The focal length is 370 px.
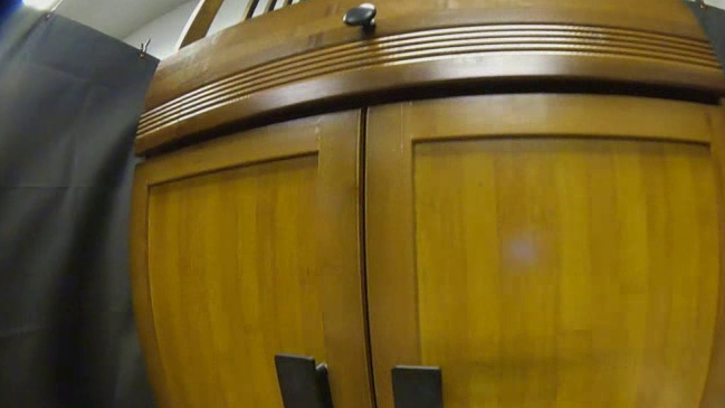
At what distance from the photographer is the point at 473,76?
21.2 cm

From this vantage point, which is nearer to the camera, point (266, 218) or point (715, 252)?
point (715, 252)

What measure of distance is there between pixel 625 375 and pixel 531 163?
167 millimetres

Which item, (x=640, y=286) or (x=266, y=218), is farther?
(x=266, y=218)

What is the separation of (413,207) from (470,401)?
0.150m

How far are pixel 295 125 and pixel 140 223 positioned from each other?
0.202 m

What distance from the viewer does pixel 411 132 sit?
22.8 centimetres

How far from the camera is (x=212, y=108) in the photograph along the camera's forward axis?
0.290 m

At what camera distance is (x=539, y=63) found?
19.8cm

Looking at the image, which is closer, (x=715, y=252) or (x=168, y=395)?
(x=715, y=252)

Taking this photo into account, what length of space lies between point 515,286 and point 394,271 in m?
0.076

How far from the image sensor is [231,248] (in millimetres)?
268

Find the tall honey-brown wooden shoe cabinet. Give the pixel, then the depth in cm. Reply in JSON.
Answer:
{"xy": [442, 48], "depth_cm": 22.5}

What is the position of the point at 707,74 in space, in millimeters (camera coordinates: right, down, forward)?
(233, -125, 149)

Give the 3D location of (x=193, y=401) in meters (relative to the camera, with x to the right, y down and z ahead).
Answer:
(-0.182, 0.208, 0.277)

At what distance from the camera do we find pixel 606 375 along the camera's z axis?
0.159 m

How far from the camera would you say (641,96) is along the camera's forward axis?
0.179m

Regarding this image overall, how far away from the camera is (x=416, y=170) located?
8.81 inches
